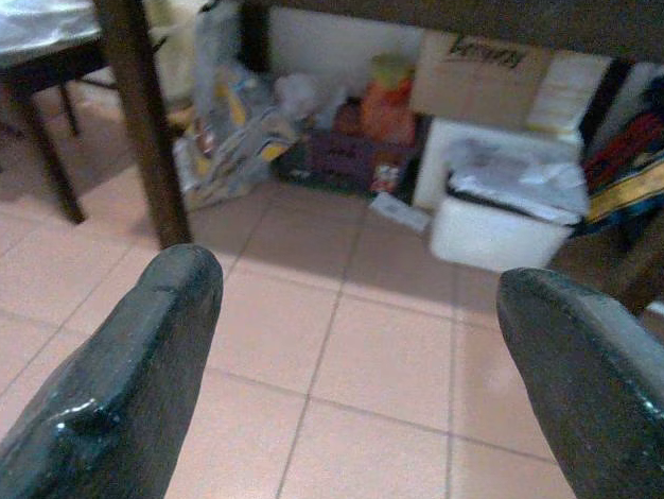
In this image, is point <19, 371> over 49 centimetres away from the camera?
Yes.
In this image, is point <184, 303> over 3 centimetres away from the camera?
Yes.
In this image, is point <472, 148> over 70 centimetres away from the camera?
Yes.
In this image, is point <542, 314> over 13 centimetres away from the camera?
No.
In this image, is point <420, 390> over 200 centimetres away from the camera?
No.
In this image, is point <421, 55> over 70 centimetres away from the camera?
Yes.
